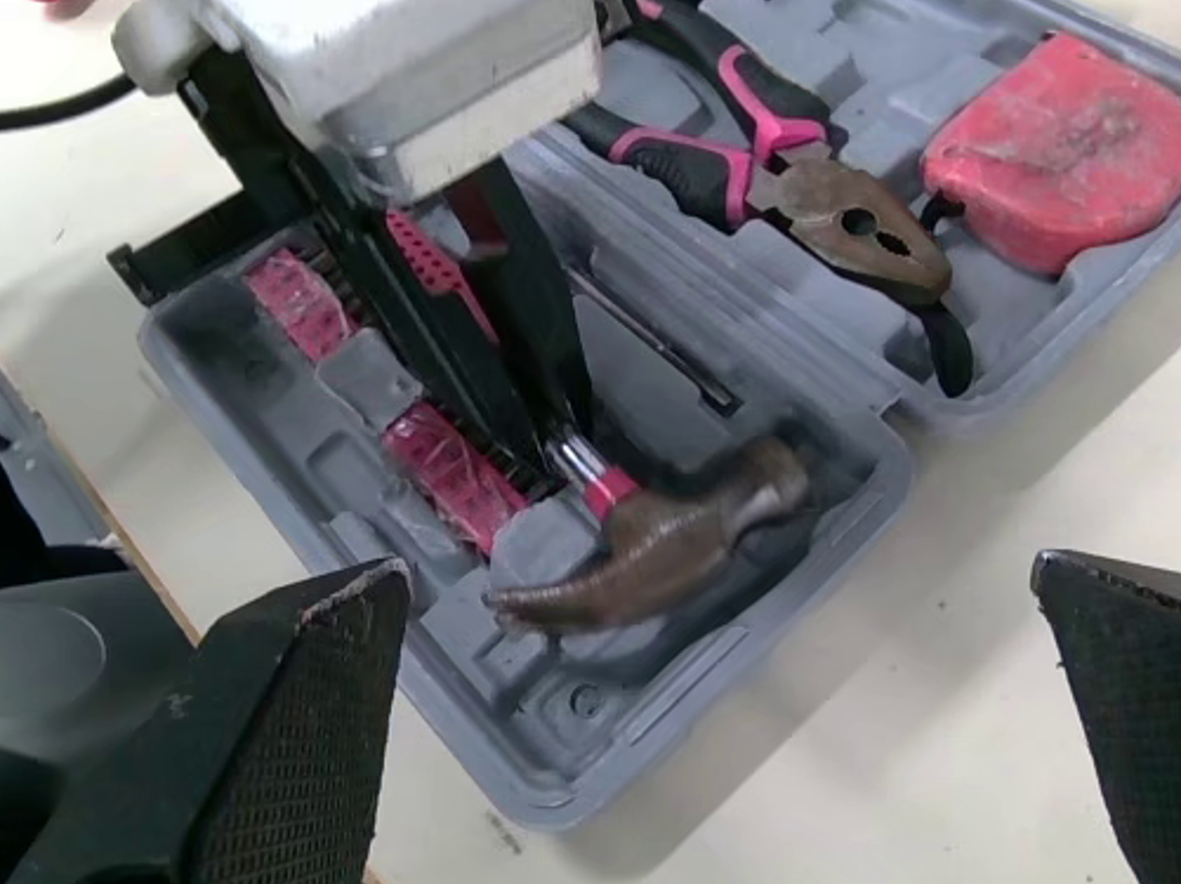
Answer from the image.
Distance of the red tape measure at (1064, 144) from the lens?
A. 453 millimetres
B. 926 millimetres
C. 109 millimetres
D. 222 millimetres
D
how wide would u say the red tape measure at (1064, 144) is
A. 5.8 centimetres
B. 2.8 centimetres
A
